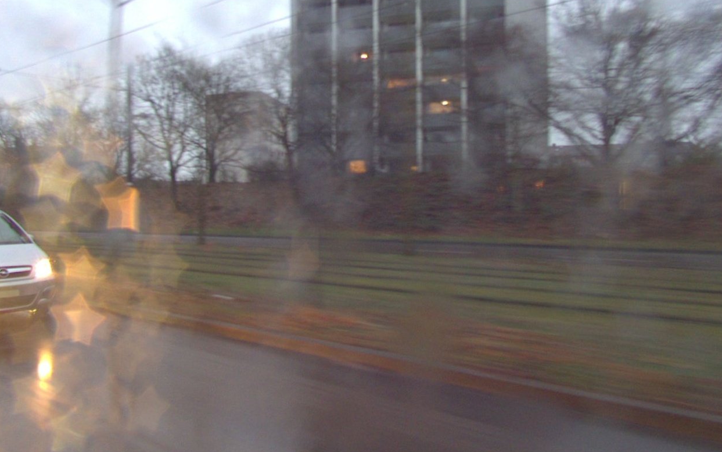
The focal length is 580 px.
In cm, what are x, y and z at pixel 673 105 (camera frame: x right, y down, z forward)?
(1332, -505, 2552)

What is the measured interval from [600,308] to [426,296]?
2.55m

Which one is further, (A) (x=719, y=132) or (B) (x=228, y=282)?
(A) (x=719, y=132)

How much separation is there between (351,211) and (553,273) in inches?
845

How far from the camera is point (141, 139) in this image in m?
42.3

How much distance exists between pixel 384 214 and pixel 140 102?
1983 centimetres

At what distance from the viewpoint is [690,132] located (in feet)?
97.1

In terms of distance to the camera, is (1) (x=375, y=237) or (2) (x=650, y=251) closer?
(2) (x=650, y=251)

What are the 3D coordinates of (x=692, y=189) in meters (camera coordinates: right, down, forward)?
(13.53, -1.48, 24.61)

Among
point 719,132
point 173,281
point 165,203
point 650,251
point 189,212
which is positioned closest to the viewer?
point 173,281

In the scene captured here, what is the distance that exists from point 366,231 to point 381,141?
30.0ft

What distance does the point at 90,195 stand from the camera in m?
56.1

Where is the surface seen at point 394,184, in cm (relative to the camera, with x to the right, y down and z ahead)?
(201, -248, 3554)

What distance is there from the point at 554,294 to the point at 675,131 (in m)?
25.2

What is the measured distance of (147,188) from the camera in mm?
52051

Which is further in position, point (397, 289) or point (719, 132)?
point (719, 132)

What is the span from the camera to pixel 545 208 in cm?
2686

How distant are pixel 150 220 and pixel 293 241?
17836mm

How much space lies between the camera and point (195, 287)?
33.4ft

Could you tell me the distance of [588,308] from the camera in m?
7.97

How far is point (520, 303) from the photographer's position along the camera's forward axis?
8.50 m

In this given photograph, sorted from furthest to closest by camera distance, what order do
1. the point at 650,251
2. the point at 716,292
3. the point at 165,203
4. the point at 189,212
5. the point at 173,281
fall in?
1. the point at 165,203
2. the point at 189,212
3. the point at 650,251
4. the point at 173,281
5. the point at 716,292

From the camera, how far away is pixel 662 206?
2451cm
